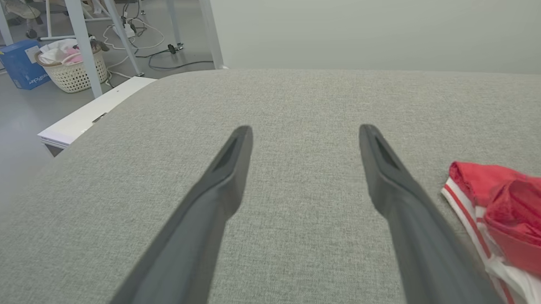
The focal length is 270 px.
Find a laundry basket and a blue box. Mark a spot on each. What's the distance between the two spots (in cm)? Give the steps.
Laundry basket: at (69, 76), depth: about 118.0 cm
Blue box: at (18, 54), depth: about 123.3 cm
Gap across the image: about 33.9 cm
Depth gap = 123.3 - 118.0 = 5.3 cm
Straight-line distance = sqrt(gap across the image^2 + depth gap^2) = sqrt(33.9^2 + 5.3^2) = 34.3 cm
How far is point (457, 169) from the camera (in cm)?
23.0
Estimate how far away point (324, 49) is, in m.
0.668
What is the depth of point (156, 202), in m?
0.240
